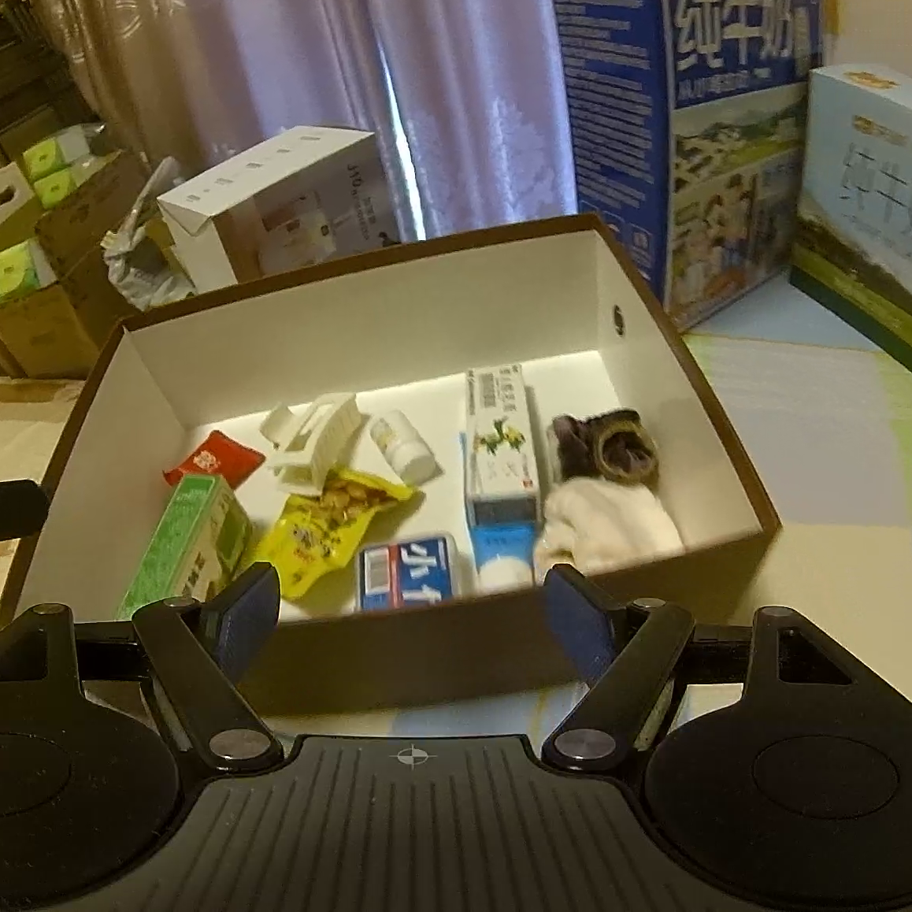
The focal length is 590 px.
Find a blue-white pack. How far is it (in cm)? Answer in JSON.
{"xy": [408, 573], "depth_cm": 29.9}
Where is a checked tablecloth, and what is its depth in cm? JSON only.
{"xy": [845, 456], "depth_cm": 31.7}
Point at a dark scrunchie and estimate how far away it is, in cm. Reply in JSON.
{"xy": [617, 443], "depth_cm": 31.9}
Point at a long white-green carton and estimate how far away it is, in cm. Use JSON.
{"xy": [499, 439], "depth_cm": 34.0}
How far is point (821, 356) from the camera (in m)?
0.380
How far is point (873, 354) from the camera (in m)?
0.367
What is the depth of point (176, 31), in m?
1.205
